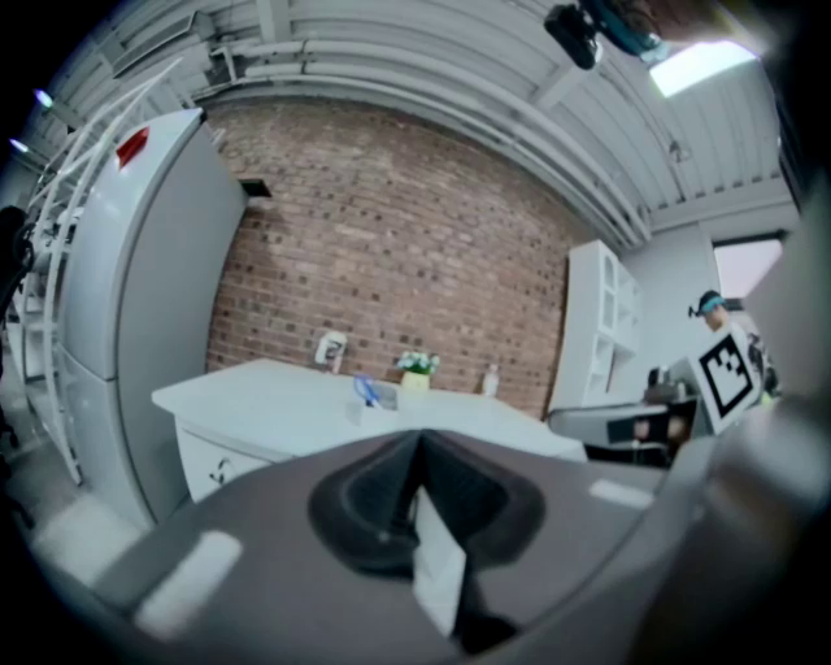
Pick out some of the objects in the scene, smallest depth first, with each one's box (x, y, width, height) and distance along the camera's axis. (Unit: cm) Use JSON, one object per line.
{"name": "potted flower plant", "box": [396, 351, 44, 39], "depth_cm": 86.7}
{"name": "clear plastic bottle", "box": [483, 364, 16, 33], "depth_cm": 100.2}

